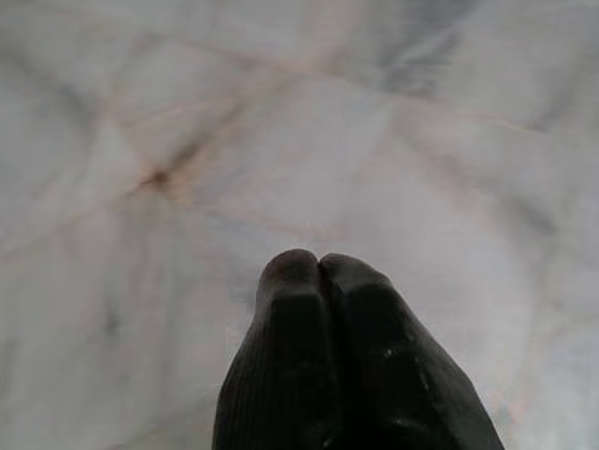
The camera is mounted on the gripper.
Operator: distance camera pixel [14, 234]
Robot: around 30.2in
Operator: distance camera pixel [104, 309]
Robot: around 28.4in
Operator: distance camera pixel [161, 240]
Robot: around 28.8in
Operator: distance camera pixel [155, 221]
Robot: around 29.2in
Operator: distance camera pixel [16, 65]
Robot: around 32.0in
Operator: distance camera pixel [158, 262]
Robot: around 28.4in
